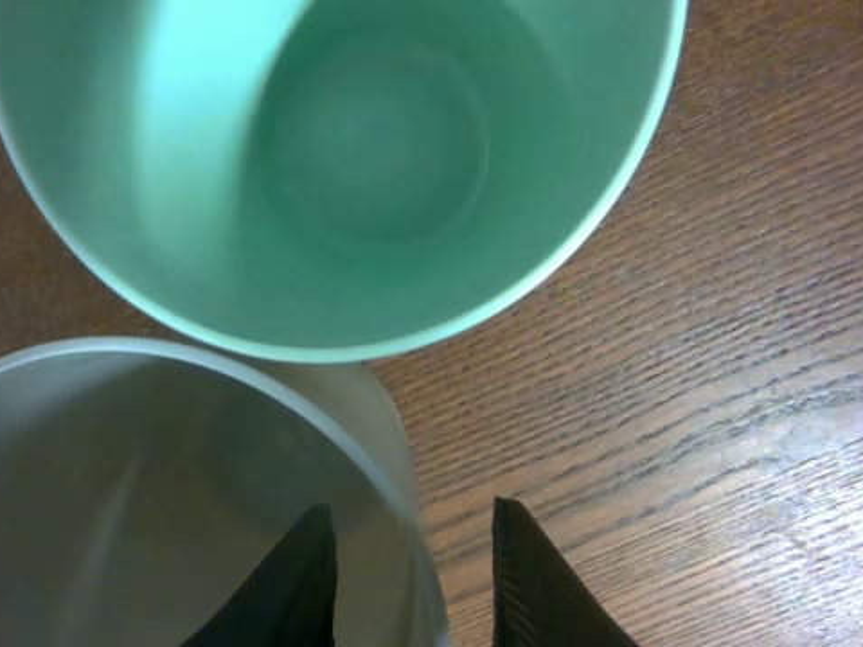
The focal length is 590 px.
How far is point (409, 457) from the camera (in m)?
0.151
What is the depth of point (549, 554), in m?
0.074
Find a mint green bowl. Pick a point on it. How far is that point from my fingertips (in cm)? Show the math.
Where the fingertips would meet: pixel (398, 535), depth ≈ 9.5 cm
Mint green bowl: pixel (322, 169), depth ≈ 14.6 cm
Ahead = object depth − fingertip depth = 14.6 − 9.5 = 5.1 cm
Right of the fingertips ≈ -1.9 cm
Down from the fingertips ≈ -7.3 cm
Straight-line distance = √(ahead² + right² + down²) = √(5.1² + (-1.9)² + (-7.3)²) = 9.1 cm
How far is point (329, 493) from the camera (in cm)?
15.4
